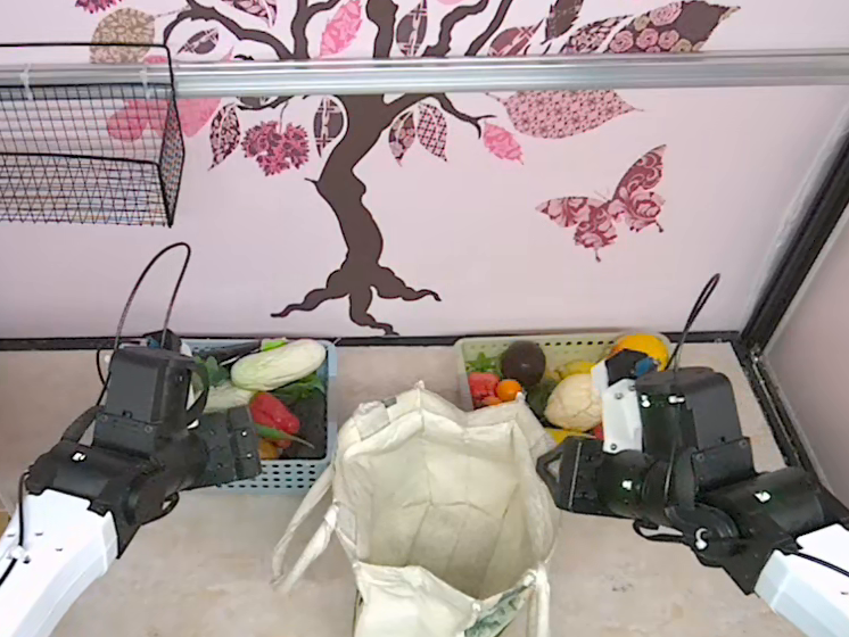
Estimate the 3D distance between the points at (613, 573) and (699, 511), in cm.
44.6
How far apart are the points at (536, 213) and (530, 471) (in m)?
0.449
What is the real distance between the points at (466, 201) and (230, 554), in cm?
56.2
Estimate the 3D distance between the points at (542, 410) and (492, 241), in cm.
27.0
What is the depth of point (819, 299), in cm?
115.5
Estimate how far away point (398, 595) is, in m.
0.766
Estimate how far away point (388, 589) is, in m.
0.759
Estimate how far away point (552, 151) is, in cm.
105.1
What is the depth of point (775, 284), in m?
1.181
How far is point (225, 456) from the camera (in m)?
0.747
